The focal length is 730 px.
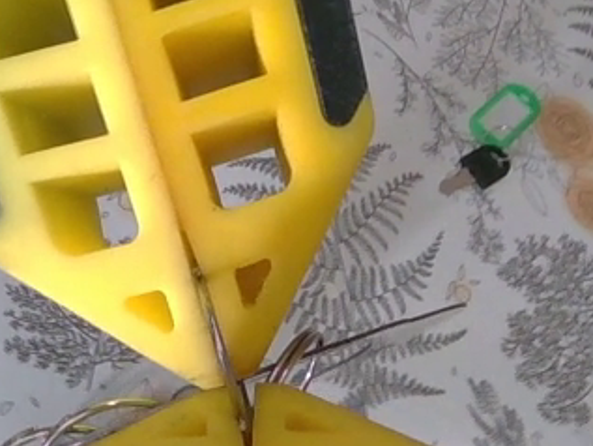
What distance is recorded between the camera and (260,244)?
0.293 ft

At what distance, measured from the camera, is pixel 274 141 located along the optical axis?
92mm

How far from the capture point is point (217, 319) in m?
0.09

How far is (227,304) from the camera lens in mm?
91

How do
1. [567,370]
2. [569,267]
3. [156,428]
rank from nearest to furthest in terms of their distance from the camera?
[156,428]
[567,370]
[569,267]

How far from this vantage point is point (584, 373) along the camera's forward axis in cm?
31.8

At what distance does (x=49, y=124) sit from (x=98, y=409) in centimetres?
18.5

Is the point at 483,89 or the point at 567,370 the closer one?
the point at 567,370

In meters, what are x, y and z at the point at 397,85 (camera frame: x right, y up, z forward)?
(0.049, 0.067, 0.357)

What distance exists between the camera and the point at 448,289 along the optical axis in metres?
0.32

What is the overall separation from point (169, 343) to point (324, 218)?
0.02m

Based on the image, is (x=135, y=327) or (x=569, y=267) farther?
(x=569, y=267)

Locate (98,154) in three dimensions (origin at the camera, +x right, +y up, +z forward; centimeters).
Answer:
(-2.3, 0.8, 8.2)

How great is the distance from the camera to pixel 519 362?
0.31 m

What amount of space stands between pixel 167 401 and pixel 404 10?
234mm

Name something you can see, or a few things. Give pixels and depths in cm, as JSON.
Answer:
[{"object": "small green-headed metal key", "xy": [489, 132], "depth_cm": 35.8}]

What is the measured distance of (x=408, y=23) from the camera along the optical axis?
1.237 ft

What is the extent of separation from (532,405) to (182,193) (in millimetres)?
255
